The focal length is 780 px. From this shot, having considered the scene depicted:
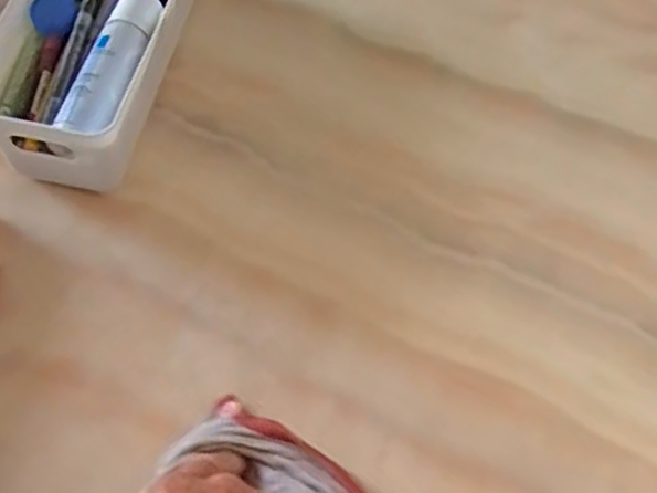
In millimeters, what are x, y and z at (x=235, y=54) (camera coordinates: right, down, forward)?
(-72, -150, 602)

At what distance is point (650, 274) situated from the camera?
52.8 centimetres

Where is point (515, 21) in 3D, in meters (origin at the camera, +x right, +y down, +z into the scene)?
(0.151, -0.183, 0.647)

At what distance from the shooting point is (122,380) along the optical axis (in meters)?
0.458

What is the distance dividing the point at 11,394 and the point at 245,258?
0.543ft

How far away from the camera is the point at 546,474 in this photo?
459mm

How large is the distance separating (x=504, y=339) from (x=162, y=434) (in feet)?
0.699

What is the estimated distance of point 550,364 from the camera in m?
0.489

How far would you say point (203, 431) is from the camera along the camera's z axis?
0.435 metres

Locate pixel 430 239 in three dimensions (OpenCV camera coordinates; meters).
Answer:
(0.067, -0.005, 0.534)

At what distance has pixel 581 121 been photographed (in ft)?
1.966

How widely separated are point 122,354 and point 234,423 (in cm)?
8.3

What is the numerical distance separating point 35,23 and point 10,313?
20.2 cm

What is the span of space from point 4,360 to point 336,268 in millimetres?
214

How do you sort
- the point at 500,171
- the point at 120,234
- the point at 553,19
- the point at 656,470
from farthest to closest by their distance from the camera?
the point at 553,19, the point at 500,171, the point at 120,234, the point at 656,470

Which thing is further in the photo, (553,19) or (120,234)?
(553,19)

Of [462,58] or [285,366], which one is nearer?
[285,366]

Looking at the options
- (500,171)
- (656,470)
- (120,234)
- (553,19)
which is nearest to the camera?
(656,470)

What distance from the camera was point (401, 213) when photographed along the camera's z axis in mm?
544

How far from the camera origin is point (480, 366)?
1.594 feet

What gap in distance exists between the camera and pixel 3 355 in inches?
18.00

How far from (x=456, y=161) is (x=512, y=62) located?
11.1 cm
